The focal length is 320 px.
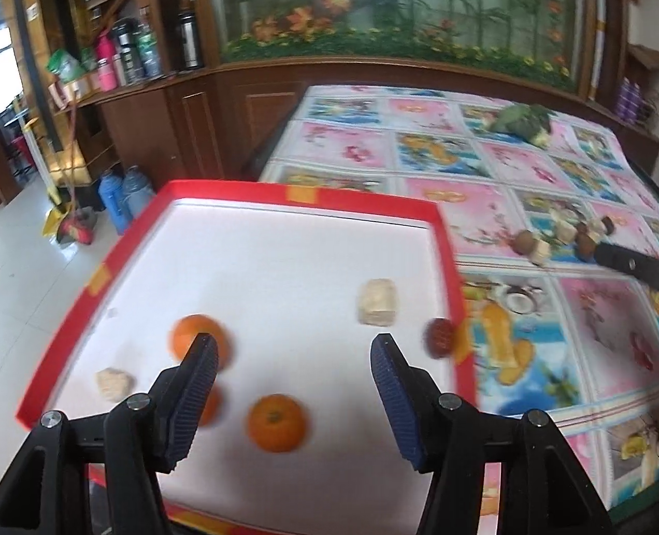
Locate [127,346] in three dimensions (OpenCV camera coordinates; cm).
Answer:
(-13.6, 5.6, 18.2)

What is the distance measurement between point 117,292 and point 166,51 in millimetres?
1445

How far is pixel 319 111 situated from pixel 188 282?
0.41 metres

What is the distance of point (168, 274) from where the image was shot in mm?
230

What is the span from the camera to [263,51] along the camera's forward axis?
1.14 metres

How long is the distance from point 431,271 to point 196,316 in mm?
179

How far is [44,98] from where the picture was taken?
3.593 feet

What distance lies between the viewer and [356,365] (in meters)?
0.19

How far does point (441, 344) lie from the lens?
19.1 cm

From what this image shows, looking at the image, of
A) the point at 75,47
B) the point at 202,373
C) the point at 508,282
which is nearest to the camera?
the point at 202,373

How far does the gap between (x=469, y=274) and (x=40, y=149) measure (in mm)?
2351

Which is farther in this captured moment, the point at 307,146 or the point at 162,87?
the point at 162,87

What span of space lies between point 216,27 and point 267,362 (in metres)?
1.49

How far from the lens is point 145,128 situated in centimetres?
121.9

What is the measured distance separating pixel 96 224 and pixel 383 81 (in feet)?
5.86

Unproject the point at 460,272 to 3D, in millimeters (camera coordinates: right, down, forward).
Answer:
(111, 5, 255)

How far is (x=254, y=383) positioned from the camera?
0.17 m

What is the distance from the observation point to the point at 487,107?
53.6 cm

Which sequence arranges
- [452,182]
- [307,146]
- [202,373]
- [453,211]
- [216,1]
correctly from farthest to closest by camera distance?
1. [216,1]
2. [307,146]
3. [452,182]
4. [453,211]
5. [202,373]

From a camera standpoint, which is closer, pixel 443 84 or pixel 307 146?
pixel 307 146

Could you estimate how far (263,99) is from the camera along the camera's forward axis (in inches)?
49.33

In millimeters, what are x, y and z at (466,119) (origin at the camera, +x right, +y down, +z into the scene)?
(265, -272, 516)

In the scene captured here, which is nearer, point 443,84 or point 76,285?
point 443,84
